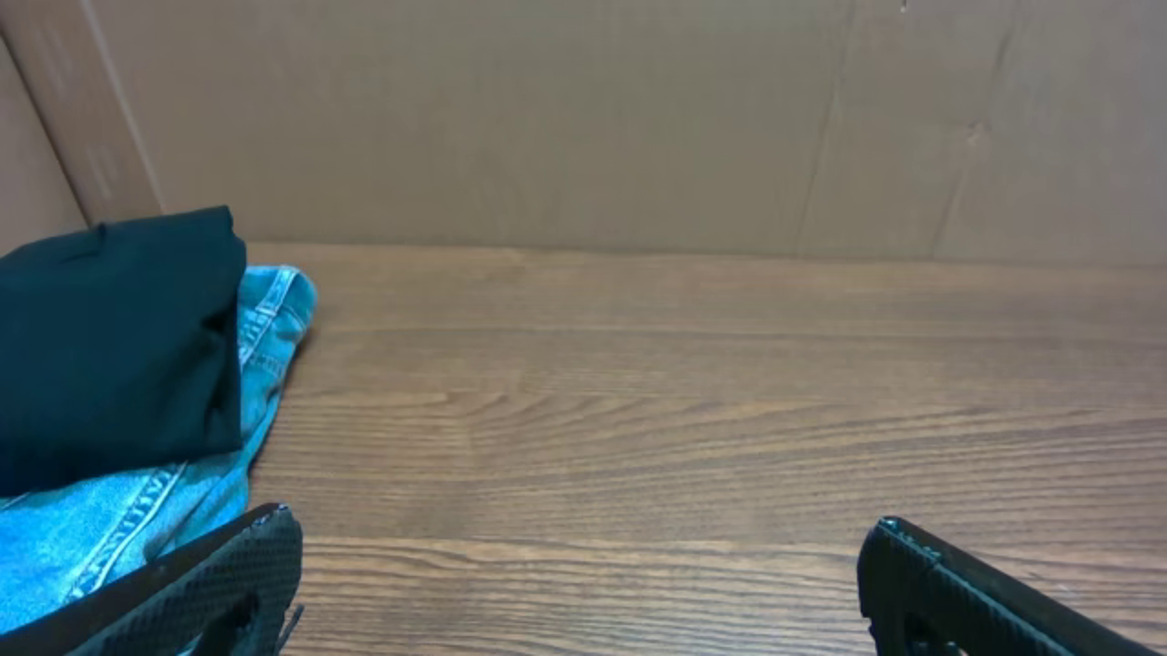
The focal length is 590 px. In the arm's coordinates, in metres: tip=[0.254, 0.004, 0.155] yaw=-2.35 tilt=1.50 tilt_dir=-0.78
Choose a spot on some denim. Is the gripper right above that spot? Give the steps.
Denim: at (128, 520)
Going straight down, the gripper lands: below the picture
Gap right in the picture ≈ -0.195 m
Gap up in the picture ≈ 0.115 m
Picture right, in the arm's axes = (cos(yaw), sin(yaw)) = (cos(-2.35), sin(-2.35)) = (-0.703, -0.711)
Picture up, in the arm's axes = (-sin(yaw), cos(yaw)) = (0.711, -0.703)
Move = gap right × picture right + gap up × picture up = -0.195 × (-0.703, -0.711) + 0.115 × (0.711, -0.703) = (0.219, 0.058) m
Target = tip + move = (0.254, 0.004) + (0.219, 0.058) = (0.473, 0.062) m
Distance to move = √(0.219² + 0.058²) = 0.227 m
Lined up (within 0.02 m)? 0.227 ≥ 0.02, so no
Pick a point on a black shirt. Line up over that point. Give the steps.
Black shirt: at (110, 347)
Going straight down, the gripper lands: below the picture
Gap right in the picture ≈ -0.232 m
Gap up in the picture ≈ 0.181 m
Picture right, in the arm's axes = (cos(yaw), sin(yaw)) = (cos(-2.35), sin(-2.35)) = (-0.703, -0.711)
Picture up, in the arm's axes = (-sin(yaw), cos(yaw)) = (0.711, -0.703)
Move = gap right × picture right + gap up × picture up = -0.232 × (-0.703, -0.711) + 0.181 × (0.711, -0.703) = (0.292, 0.038) m
Target = tip + move = (0.254, 0.004) + (0.292, 0.038) = (0.546, 0.042) m
Distance to move = √(0.292² + 0.038²) = 0.294 m
Lined up to begin with (within 0.02 m)? 0.294 ≥ 0.02, so no
